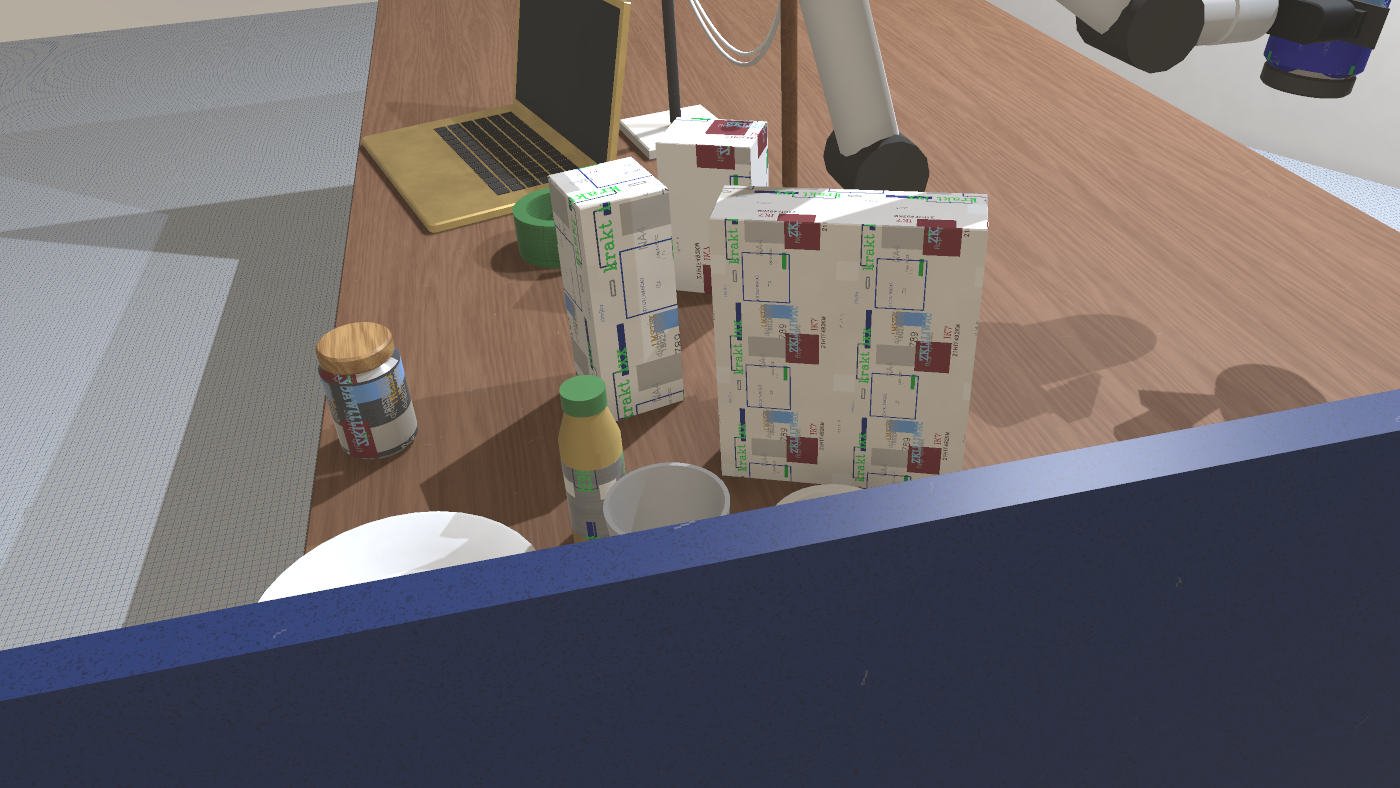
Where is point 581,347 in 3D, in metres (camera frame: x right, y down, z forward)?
(-0.098, -0.038, 0.873)

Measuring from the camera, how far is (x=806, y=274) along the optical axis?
0.692m

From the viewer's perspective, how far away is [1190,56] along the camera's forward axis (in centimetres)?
299.8

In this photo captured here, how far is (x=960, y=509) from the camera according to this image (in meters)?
0.328

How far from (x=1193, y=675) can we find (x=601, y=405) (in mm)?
389

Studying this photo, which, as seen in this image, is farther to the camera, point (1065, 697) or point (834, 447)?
point (834, 447)

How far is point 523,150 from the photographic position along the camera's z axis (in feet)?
4.427

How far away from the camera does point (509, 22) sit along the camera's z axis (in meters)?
1.900

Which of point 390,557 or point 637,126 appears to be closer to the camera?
point 390,557

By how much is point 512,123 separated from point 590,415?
0.861m

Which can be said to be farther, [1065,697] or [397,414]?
[397,414]

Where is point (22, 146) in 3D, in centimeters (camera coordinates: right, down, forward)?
(-225.1, -82.2, 351.3)

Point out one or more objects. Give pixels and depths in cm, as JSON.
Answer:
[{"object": "jar", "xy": [366, 390], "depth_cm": 80.4}, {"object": "bottle", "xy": [588, 454], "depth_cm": 68.9}]

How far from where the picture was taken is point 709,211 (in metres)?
0.988

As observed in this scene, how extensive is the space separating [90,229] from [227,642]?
3.097 meters

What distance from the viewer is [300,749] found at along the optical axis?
12.59 inches

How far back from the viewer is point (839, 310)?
0.703m

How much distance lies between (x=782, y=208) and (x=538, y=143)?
2.462 ft
